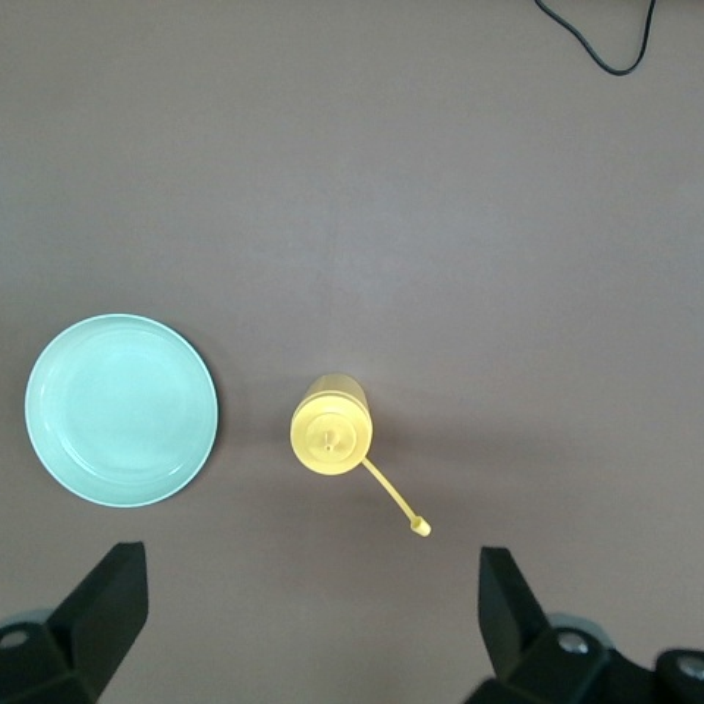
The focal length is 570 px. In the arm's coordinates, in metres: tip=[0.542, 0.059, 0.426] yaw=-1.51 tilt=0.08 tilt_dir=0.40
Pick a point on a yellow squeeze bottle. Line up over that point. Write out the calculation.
Yellow squeeze bottle: pixel (330, 429)
Going straight down, the gripper lands at: (347, 421)
Offset right in the image ≈ -0.012 m
Offset up in the image ≈ -0.005 m
Image right, in the arm's axes = (cos(yaw), sin(yaw)) = (cos(-1.51), sin(-1.51)) = (0.061, -0.998)
Image up, in the arm's axes = (-sin(yaw), cos(yaw)) = (0.998, 0.061)
Move = offset right × image right + offset up × image up = -0.012 × (0.061, -0.998) + (-0.005) × (0.998, 0.061) = (-0.006, 0.012) m
Target = tip + move = (0.542, 0.059) + (-0.006, 0.012) = (0.536, 0.071) m
Distance to move = √((-0.006)² + 0.012²) = 0.013 m
Lined up before the move (within 0.02 m)? 0.013 < 0.02, so yes
